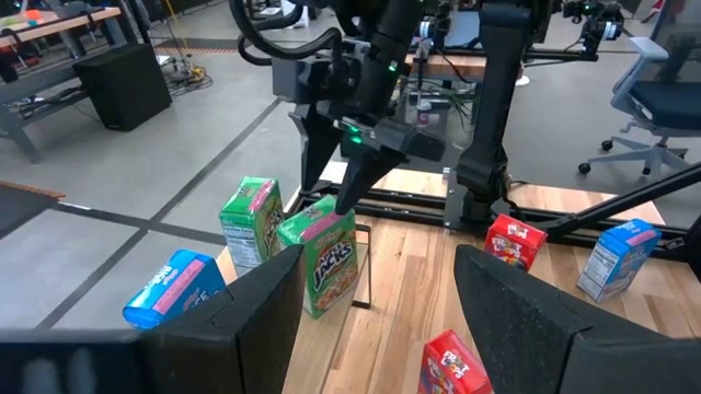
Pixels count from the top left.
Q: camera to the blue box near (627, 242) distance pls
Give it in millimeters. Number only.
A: 504
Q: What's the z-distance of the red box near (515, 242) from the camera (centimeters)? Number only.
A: 53.0
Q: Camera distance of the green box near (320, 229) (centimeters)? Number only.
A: 34.5
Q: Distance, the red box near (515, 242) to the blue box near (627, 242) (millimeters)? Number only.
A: 152
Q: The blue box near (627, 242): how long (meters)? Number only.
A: 0.140
